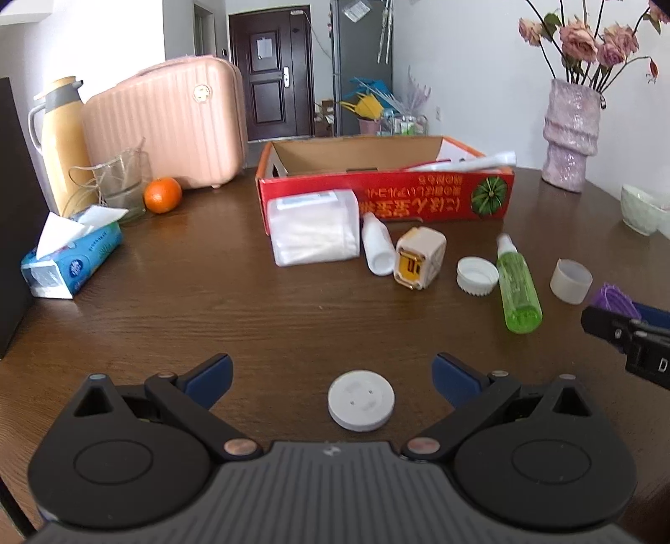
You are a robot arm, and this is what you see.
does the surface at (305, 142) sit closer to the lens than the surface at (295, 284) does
no
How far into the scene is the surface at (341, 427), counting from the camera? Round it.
roughly 0.17 metres
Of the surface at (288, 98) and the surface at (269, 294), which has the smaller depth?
the surface at (269, 294)
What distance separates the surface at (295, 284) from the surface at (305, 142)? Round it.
roughly 0.33 metres
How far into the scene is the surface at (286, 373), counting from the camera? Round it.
roughly 0.21 metres
